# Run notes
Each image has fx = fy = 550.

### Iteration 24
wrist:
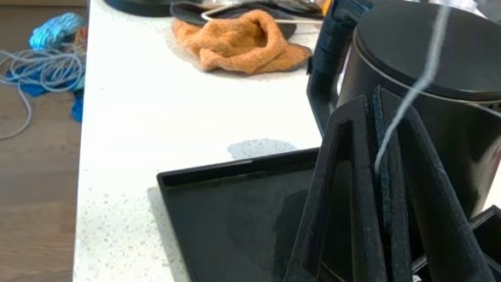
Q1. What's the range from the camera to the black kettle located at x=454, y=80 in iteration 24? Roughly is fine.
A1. 305 mm.

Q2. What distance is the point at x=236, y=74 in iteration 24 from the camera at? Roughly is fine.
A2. 679 mm.


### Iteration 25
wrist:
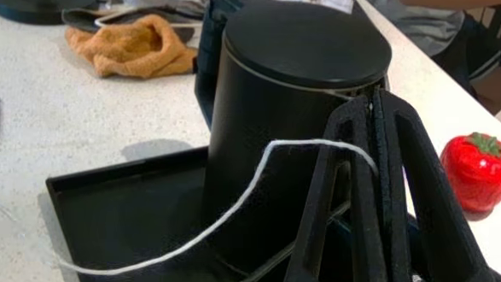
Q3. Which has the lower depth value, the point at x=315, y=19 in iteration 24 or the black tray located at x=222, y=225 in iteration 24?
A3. The black tray located at x=222, y=225 in iteration 24.


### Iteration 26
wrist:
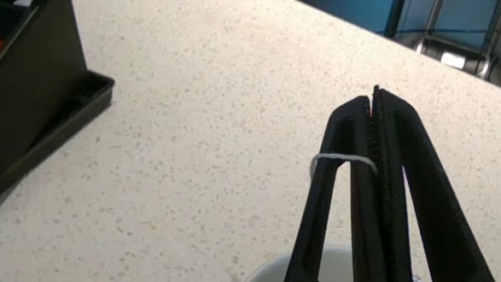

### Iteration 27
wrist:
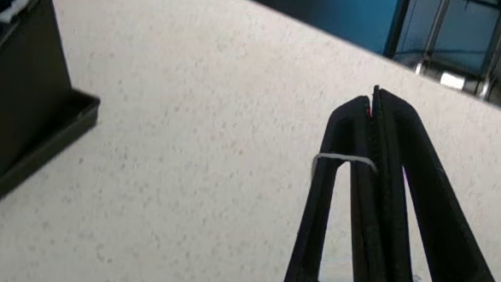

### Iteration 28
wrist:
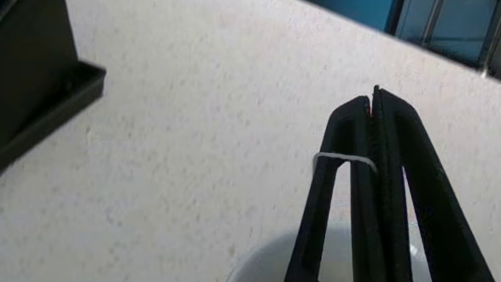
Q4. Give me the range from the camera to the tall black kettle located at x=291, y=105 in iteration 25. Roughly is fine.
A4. 347 mm.


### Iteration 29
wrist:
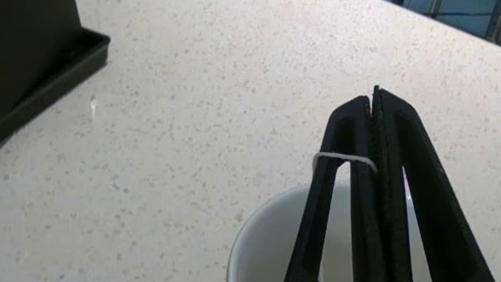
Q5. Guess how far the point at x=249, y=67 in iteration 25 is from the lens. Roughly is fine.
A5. 354 mm.

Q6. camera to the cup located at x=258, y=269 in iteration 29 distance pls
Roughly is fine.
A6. 189 mm.

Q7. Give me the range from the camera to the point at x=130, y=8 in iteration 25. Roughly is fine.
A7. 768 mm.

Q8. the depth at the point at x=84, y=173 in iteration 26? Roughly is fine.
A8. 380 mm.

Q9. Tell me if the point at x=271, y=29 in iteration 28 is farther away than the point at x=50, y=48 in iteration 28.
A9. Yep.

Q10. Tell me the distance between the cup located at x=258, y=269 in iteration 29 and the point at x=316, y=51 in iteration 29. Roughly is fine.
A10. 275 mm.

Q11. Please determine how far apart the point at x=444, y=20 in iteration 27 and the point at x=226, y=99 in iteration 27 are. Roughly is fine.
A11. 1088 mm.

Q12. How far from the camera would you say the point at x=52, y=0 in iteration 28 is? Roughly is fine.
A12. 365 mm.

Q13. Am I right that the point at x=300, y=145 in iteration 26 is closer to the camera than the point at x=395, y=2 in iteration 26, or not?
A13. Yep.

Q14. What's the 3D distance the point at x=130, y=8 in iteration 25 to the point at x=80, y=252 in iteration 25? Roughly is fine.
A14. 413 mm.

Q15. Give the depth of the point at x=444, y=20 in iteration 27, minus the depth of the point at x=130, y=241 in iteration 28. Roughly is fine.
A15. 1047 mm.

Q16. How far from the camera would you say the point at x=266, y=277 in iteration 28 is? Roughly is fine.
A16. 206 mm.

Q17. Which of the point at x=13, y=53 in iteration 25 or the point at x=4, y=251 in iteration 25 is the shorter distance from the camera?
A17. The point at x=4, y=251 in iteration 25.

